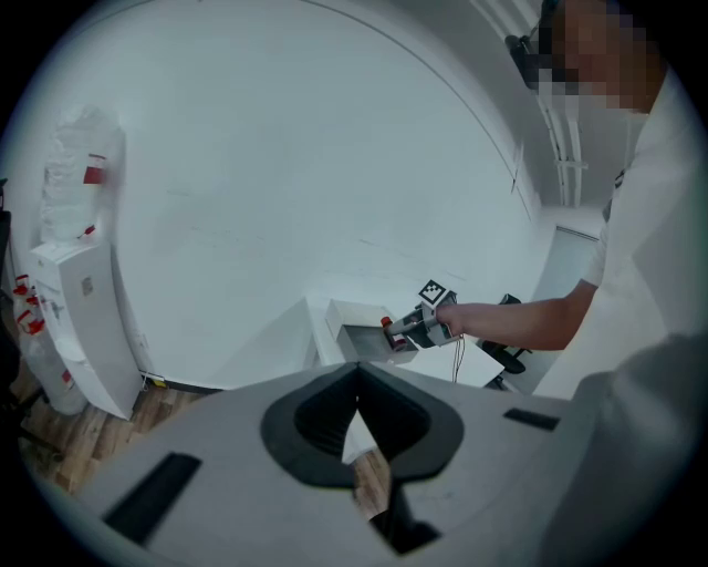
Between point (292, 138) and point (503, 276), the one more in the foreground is point (292, 138).
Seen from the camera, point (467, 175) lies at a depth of 739 millimetres.
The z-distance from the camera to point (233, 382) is 693 millimetres.
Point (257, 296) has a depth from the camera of 605 millimetres.
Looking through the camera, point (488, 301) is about 1379 millimetres away.
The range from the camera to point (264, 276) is 592 millimetres.
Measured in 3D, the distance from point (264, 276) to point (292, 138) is 507 millimetres.
